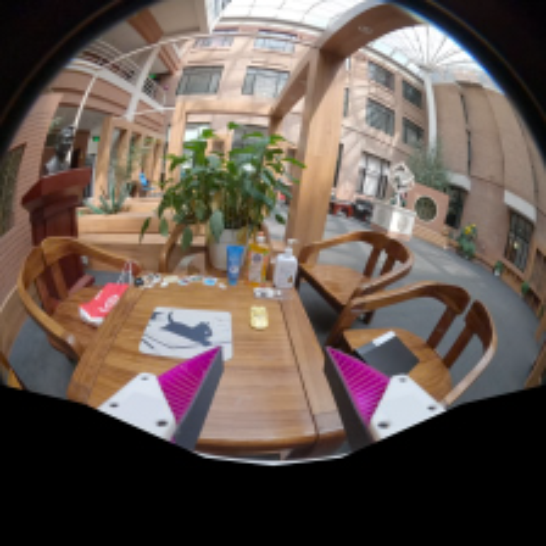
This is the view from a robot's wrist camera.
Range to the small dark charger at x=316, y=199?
I can't spot any small dark charger.
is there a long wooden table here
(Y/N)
Y.
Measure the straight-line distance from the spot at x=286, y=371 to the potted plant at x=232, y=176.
1.21 m.
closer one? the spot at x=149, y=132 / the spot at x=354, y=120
The spot at x=149, y=132.
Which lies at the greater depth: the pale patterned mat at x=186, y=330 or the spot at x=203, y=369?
The pale patterned mat at x=186, y=330.
